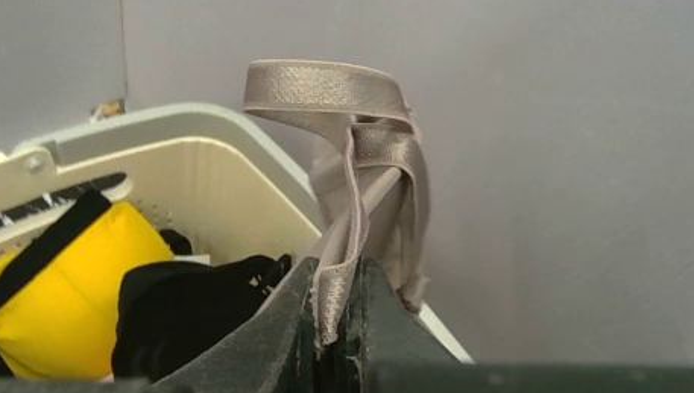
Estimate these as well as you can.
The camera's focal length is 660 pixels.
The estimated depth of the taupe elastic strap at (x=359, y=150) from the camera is sixteen centimetres.
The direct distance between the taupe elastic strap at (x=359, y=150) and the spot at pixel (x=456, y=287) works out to thirty-five centimetres.
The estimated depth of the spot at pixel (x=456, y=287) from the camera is forty-nine centimetres.
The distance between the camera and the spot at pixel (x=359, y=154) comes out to sixteen centimetres.
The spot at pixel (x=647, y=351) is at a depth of forty-one centimetres.
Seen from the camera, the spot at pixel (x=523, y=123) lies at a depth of thirty-eight centimetres.
